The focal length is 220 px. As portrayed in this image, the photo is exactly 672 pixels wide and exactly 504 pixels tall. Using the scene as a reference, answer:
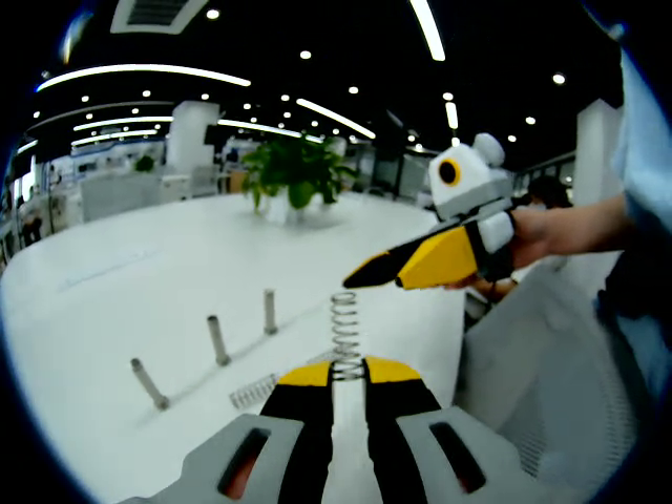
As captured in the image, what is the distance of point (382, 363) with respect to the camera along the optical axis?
0.321 feet

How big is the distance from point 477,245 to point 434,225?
3.473 feet

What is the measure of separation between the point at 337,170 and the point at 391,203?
1.094m

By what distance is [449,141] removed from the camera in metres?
4.635

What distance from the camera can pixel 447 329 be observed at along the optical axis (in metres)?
0.297

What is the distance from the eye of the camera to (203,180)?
7.861 feet

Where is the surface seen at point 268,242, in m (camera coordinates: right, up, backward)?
(-0.179, 0.037, -0.517)

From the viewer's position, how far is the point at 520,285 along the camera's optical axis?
0.233m

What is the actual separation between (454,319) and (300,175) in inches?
20.24

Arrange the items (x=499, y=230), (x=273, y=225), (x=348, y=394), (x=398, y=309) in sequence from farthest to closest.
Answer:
(x=273, y=225), (x=398, y=309), (x=348, y=394), (x=499, y=230)

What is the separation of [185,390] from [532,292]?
0.394 meters

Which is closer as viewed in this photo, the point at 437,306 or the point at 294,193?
the point at 437,306

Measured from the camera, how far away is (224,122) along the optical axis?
414.7 centimetres

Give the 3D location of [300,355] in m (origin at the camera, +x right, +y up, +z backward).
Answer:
(-0.045, -0.106, -0.223)

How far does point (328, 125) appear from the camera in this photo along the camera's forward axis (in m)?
5.183

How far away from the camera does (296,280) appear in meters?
0.371

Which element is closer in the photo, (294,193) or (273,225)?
(294,193)
